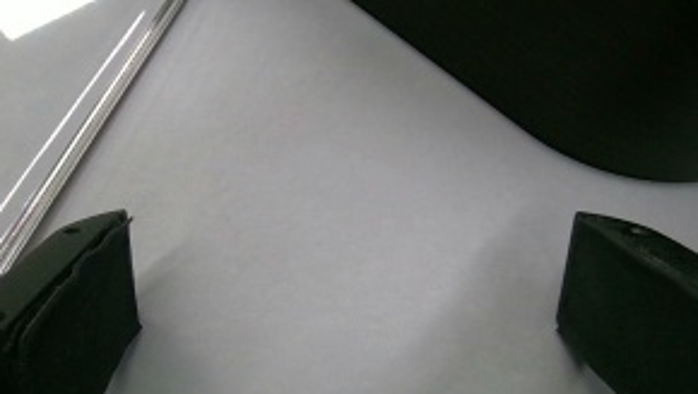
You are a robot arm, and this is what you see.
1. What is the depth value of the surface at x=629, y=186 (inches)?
It's roughly 4.7 in from the lens.
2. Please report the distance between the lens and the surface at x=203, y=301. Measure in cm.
It's about 9.9 cm away.
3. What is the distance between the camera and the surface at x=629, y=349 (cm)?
7.6 cm from the camera.
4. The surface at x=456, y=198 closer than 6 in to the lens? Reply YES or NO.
YES
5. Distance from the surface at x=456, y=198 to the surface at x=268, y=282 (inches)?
1.7 in
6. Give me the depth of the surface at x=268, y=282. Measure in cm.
Roughly 10.2 cm from the viewpoint.
